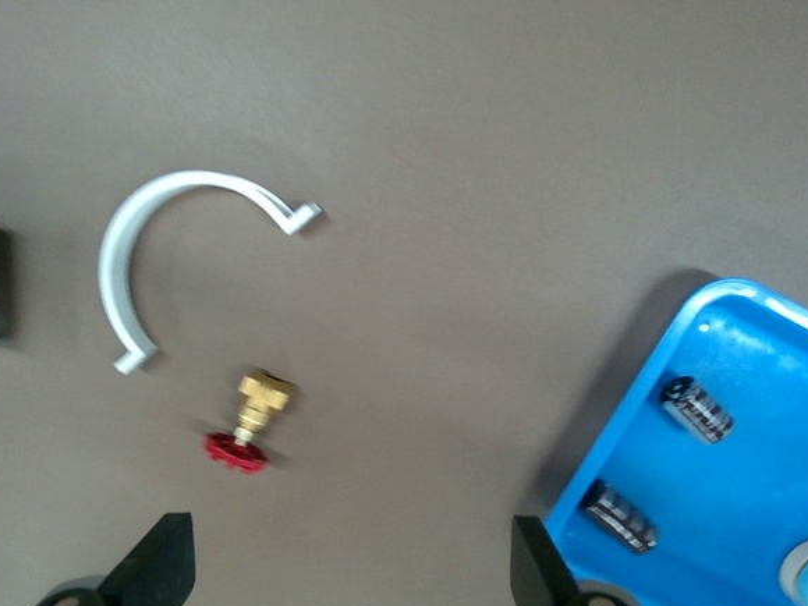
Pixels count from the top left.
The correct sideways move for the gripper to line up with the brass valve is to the left.
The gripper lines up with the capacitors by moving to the right.
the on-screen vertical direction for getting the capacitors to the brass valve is up
